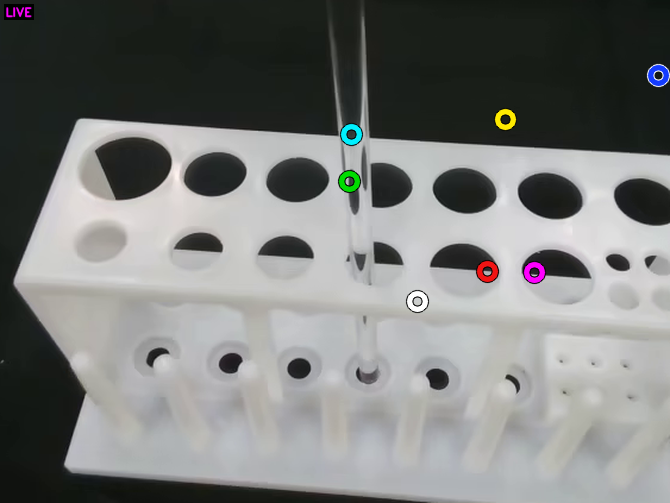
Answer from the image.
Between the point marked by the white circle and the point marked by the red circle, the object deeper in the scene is the point marked by the red circle.
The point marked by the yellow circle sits 382 millimeters from the camera.
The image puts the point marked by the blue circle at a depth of 398 millimeters.
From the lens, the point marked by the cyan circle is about 193 millimeters away.
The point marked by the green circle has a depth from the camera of 208 millimeters.
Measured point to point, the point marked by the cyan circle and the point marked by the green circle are 18 millimeters apart.
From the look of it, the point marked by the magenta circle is 333 millimeters from the camera.
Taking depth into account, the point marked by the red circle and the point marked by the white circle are 114 millimeters apart.
